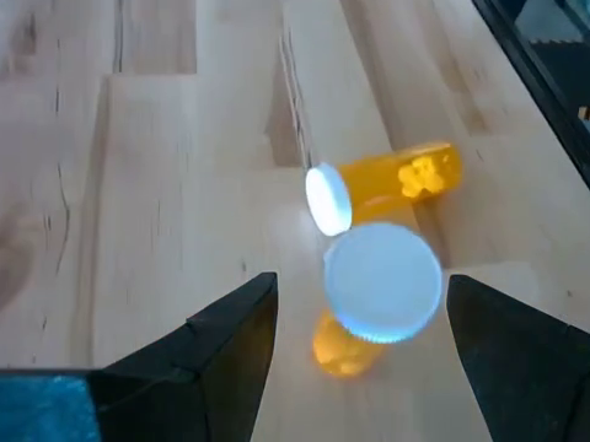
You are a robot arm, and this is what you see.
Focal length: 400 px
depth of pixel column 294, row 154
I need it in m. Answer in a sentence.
The distance between the lens and pixel column 294, row 154 is 0.183 metres.

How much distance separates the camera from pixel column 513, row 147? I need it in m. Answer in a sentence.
In camera coordinates, pixel column 513, row 147 has a depth of 0.192 metres.

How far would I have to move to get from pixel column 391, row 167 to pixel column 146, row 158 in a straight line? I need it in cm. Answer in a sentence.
The actual distance between pixel column 391, row 167 and pixel column 146, row 158 is close to 10.3 centimetres.

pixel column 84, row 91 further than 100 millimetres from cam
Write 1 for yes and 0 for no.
1

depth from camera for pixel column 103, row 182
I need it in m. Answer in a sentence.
Looking through the camera, pixel column 103, row 182 is about 0.169 metres away.

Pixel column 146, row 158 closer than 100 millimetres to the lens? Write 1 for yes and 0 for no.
0

